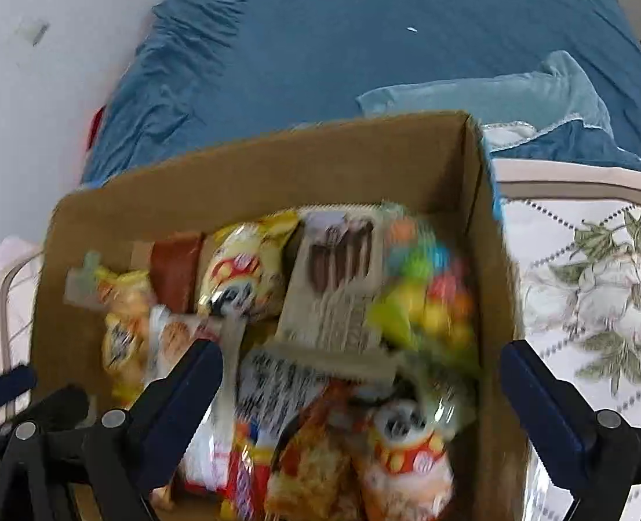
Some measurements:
Estimate the distance that separates the point at (541,436) and the open cardboard box at (276,174).
1: 355 millimeters
2: 49 millimeters
3: 95 millimeters
4: 184 millimeters

4: 184 millimeters

For the point at (271,102) and the open cardboard box at (276,174), whose distance to the camera is larger?
1: the open cardboard box at (276,174)
2: the point at (271,102)

2: the point at (271,102)

what is the distance from camera to the point at (186,93) minus the distance to the point at (243,352)
1: 580 millimeters
2: 1135 millimeters

1: 580 millimeters

When you look at this picture and think about how far things are from the camera, which would you say is nearer, the point at (573,255) or the point at (541,436)?
1: the point at (541,436)
2: the point at (573,255)

1: the point at (541,436)

Checking: how far is the point at (155,480) from my camera right now?
1: 45 millimeters
2: 98 millimeters
3: 67 millimeters

3: 67 millimeters

depth of the point at (157,450)
1: 124 millimeters
2: 40 millimeters
3: 71 millimeters
4: 219 millimeters

3: 71 millimeters

